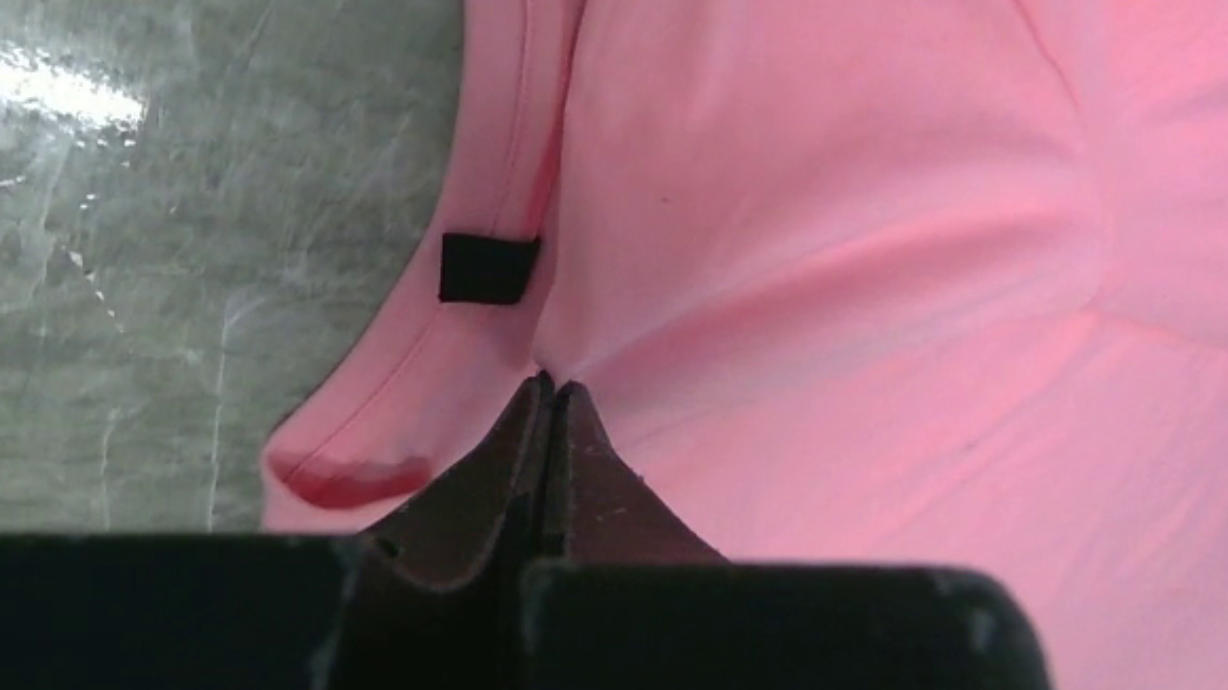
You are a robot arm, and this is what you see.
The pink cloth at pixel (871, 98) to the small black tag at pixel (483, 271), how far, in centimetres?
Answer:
~10.6 cm
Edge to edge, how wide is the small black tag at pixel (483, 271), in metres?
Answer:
~0.020 m
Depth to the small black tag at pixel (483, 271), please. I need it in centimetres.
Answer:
~18.6 cm
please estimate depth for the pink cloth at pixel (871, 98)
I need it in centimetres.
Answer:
~20.7 cm
